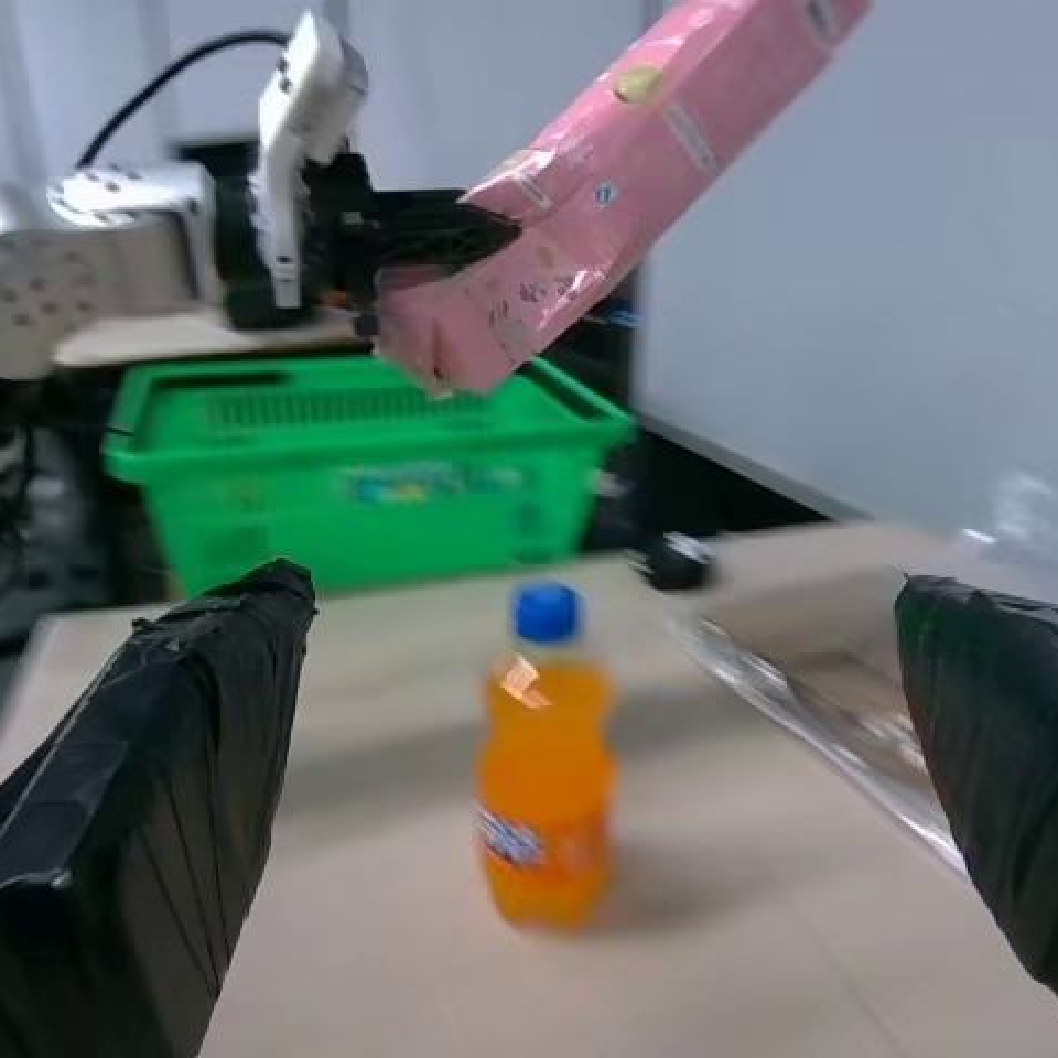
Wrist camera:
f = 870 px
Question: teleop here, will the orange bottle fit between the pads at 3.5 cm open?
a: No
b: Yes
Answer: a

